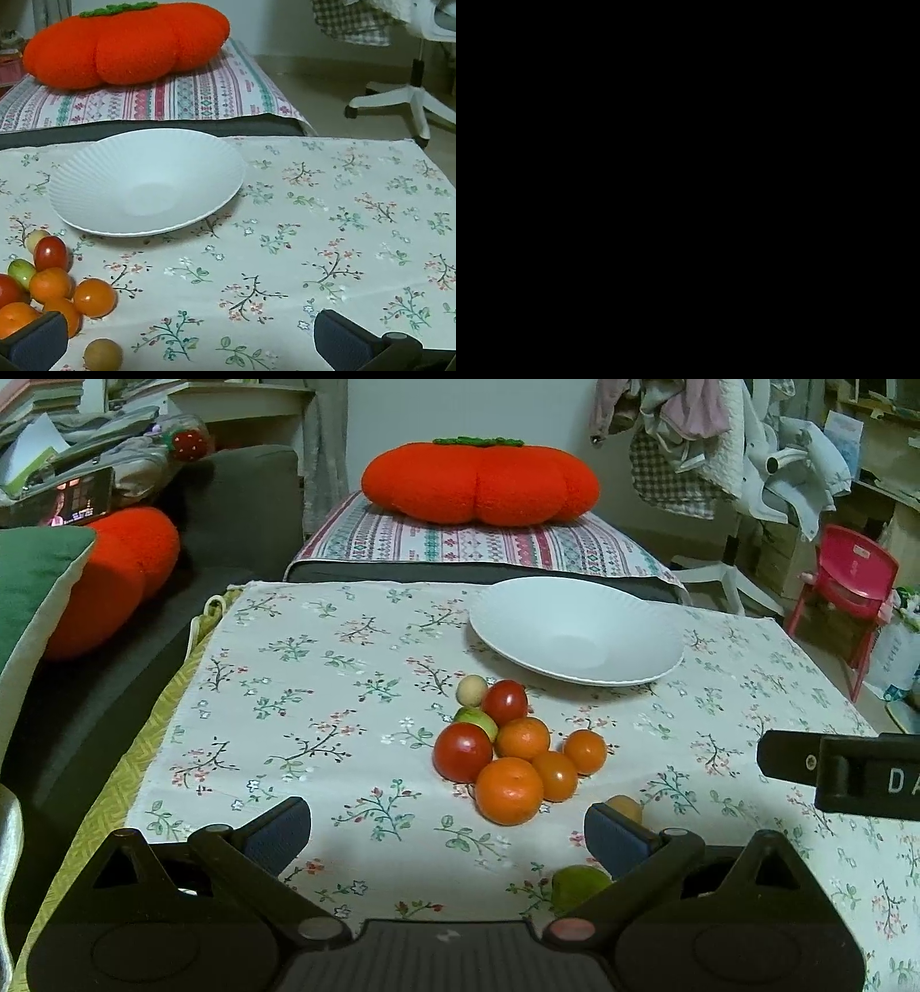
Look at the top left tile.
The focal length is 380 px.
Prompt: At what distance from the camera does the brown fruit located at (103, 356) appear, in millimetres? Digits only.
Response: 238

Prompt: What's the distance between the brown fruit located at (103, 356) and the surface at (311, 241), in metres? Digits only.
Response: 0.227

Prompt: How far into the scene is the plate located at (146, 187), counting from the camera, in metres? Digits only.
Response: 0.439

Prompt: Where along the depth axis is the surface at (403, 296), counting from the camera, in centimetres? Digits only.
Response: 30.6

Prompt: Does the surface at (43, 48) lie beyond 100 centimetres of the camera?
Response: No.

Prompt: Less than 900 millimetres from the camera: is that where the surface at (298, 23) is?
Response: No.

